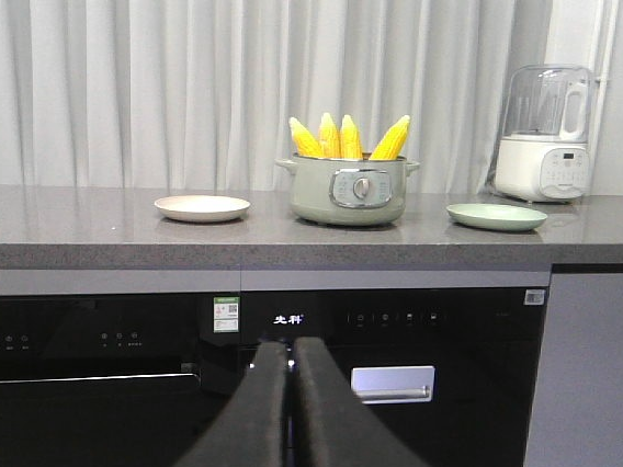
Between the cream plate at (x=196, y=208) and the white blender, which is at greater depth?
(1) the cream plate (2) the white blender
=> (2) the white blender
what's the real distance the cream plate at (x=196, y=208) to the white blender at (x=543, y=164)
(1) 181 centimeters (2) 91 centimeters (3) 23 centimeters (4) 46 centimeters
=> (2) 91 centimeters
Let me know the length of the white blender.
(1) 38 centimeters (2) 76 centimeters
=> (1) 38 centimeters
